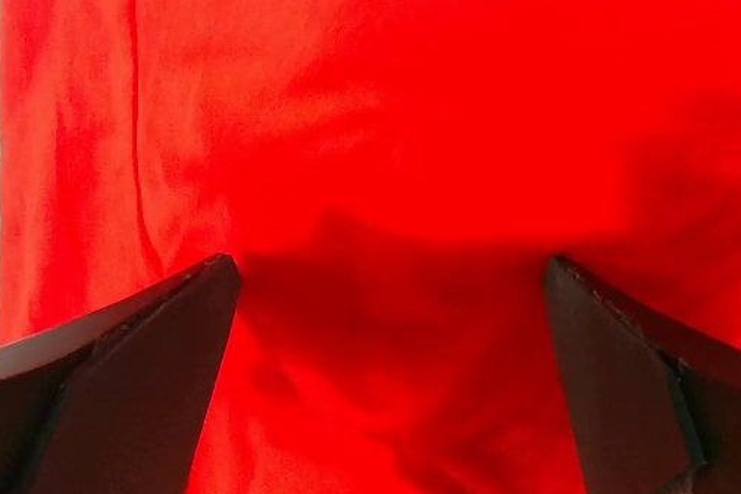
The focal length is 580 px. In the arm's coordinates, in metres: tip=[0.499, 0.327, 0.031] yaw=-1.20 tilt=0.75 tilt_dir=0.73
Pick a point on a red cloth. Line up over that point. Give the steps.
Red cloth: pixel (390, 75)
Spot straight below the gripper: (392, 268)
Gap right in the image ~ 0.000 m
Gap up in the image ~ 0.049 m
Image right, in the arm's axes = (cos(yaw), sin(yaw)) = (cos(-1.20), sin(-1.20)) = (0.362, -0.932)
Image up, in the arm's axes = (-sin(yaw), cos(yaw)) = (0.932, 0.362)
Move = gap right * image right + gap up * image up = 0.000 * (0.362, -0.932) + 0.049 * (0.932, 0.362) = (0.046, 0.018) m
Goal = tip + move = (0.499, 0.327) + (0.046, 0.018) = (0.545, 0.345) m
Distance to move = sqrt(0.046**2 + 0.018**2) = 0.049 m
Already lined up (within 0.02 m)? 0.049 >= 0.02, so no
